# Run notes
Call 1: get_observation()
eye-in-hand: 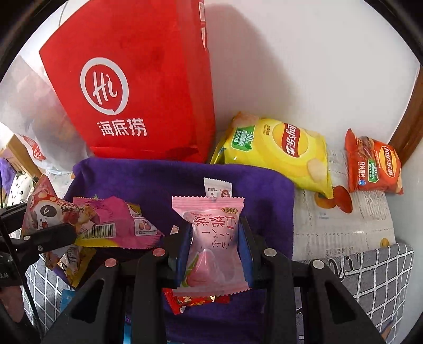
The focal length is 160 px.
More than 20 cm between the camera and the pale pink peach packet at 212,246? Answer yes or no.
No.
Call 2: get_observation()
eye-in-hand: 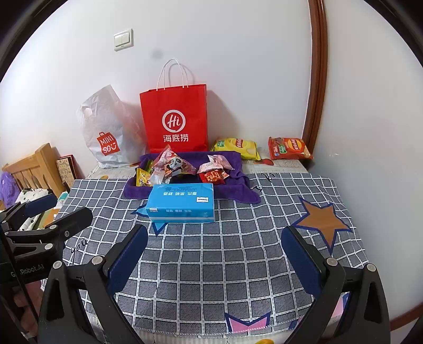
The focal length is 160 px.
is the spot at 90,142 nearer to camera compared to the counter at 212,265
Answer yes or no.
No.
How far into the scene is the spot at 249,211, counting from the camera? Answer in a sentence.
The z-distance from the camera to the spot at 249,211 is 40.0 cm.
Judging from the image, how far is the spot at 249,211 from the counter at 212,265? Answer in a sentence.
The real-world distance between the spot at 249,211 and the counter at 212,265 is approximately 17.2 cm.
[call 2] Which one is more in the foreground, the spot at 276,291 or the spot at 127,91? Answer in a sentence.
The spot at 276,291 and the spot at 127,91 differ in depth, and the closer of them is the spot at 276,291.
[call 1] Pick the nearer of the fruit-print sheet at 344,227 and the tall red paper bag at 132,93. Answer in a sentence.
Of the fruit-print sheet at 344,227 and the tall red paper bag at 132,93, nearest the camera position is the tall red paper bag.
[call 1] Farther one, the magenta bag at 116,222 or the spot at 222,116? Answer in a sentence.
Comparing the magenta bag at 116,222 with the spot at 222,116, the object at greater depth is the spot at 222,116.
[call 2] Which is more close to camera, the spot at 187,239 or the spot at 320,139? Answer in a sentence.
Of the two, the spot at 187,239 and the spot at 320,139, the one nearest the camera is the spot at 187,239.
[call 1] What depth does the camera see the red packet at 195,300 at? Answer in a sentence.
The camera is separated from the red packet at 195,300 by 12.3 cm.
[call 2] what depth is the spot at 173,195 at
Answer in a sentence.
The range from the camera to the spot at 173,195 is 36.7 cm.
